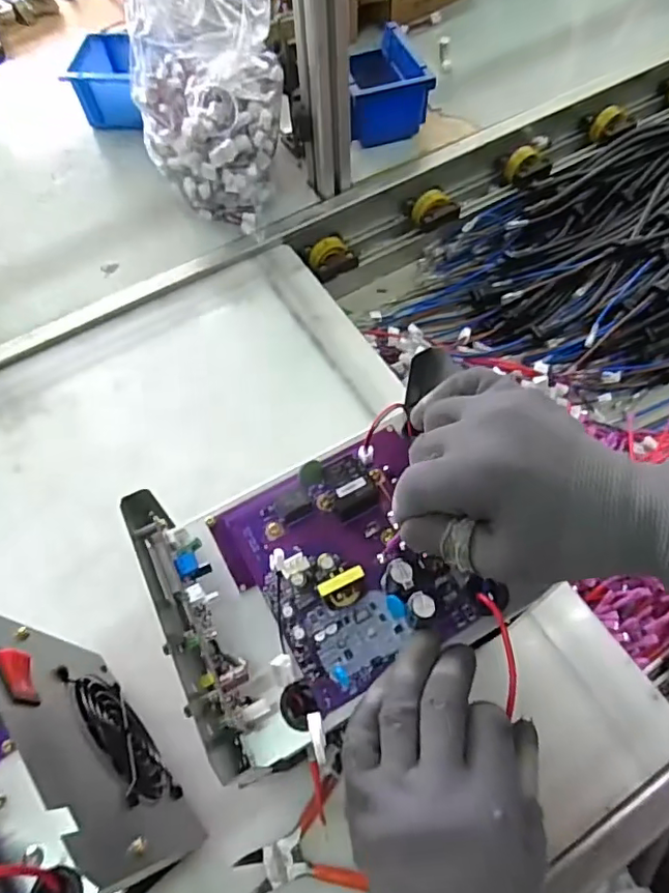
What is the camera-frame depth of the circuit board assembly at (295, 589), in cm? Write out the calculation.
Opposite edges: (408, 375), (513, 704)
Physical span across the view ≈ 19.3 cm
Span in pixels = √((513 - 408)² + (704 - 375)²) = 345 px
Focal length ≈ 580 px
Distance = focal length · physical span / span in pixels = 580 · 19.3 / 345 = 32.4 cm
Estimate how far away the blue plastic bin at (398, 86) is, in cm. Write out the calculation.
Opposite edges: (389, 23), (389, 144)
Physical span across the view ≈ 15.1 cm
Span in pixels = 144 - 23 = 121 px
Distance = focal length · physical span / span in pixels = 580 · 15.1 / 121 = 72.4 cm
